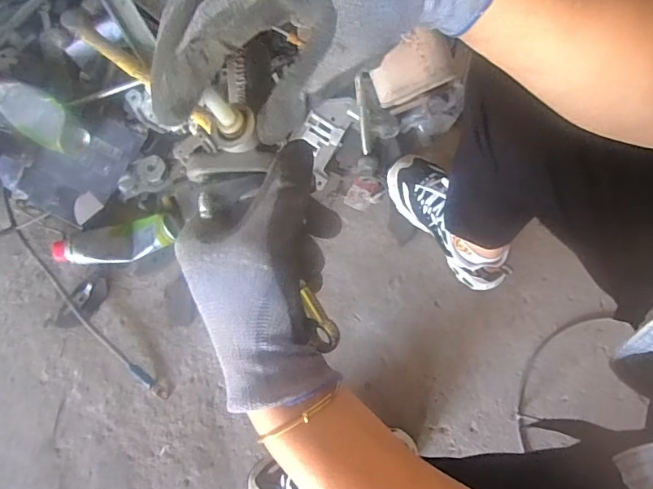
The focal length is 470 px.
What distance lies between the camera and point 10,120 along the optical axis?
0.793 metres

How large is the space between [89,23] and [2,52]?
178mm

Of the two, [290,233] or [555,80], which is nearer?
[290,233]

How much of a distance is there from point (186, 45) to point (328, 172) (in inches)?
25.02

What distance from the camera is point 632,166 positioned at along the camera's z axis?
0.352 meters

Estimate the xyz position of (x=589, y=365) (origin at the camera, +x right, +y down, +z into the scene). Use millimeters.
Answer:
(443, 206, 773)

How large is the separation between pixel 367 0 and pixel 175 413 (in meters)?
0.717

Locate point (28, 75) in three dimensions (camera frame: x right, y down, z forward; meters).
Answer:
(-0.486, -0.274, 0.797)

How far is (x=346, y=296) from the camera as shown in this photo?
816 mm

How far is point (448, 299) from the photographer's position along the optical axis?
81.3cm

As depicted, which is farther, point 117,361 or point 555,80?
point 117,361

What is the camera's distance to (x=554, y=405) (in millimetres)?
767

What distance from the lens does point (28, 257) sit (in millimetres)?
816

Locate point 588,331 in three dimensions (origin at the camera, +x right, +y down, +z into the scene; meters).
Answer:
(0.450, 0.152, 0.793)

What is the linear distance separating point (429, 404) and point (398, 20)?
2.219 feet

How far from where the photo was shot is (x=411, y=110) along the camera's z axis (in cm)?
83.2

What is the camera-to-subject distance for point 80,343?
78.8cm

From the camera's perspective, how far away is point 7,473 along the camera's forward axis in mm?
725

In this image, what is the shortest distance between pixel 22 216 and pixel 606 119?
2.871ft

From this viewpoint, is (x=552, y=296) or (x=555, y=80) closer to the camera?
(x=555, y=80)

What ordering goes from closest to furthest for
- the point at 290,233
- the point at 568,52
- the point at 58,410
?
1. the point at 290,233
2. the point at 568,52
3. the point at 58,410

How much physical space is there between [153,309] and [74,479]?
0.290 meters

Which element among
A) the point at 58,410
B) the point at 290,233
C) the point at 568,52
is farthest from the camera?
the point at 58,410
